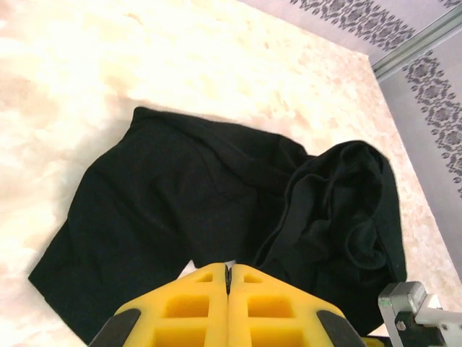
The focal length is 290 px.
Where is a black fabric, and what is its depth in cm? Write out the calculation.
Position in the image: (206, 191)
Edges: (63, 226), (399, 216)
Size in pixels = sqrt((399 - 63)^2 + (226 - 216)^2) = 336 px
Physical size: about 31.3 cm
Distance = focal length * physical size / size in pixels = 290 * 31.3 / 336 = 27.0 cm
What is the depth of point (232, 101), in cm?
37.8
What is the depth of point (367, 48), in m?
0.668
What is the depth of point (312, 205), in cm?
27.2
